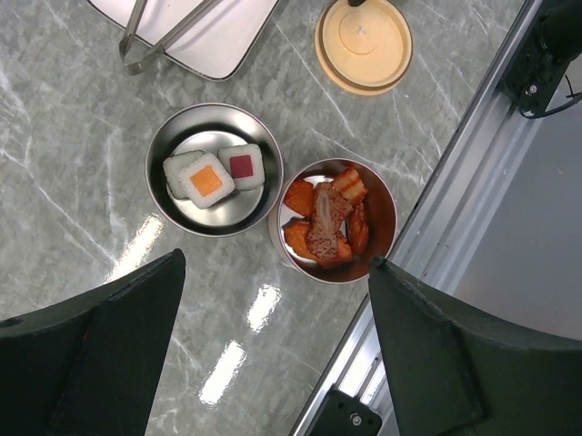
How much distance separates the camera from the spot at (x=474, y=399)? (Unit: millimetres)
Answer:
65 mm.
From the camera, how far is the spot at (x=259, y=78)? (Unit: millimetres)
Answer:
376 mm.
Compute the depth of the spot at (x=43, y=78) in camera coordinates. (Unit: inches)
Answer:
13.1 in.
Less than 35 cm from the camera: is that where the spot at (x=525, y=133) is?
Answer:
Nope.
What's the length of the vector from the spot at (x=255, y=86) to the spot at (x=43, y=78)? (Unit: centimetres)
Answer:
20.1 cm.
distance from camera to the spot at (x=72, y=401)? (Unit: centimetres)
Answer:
7.5 cm.
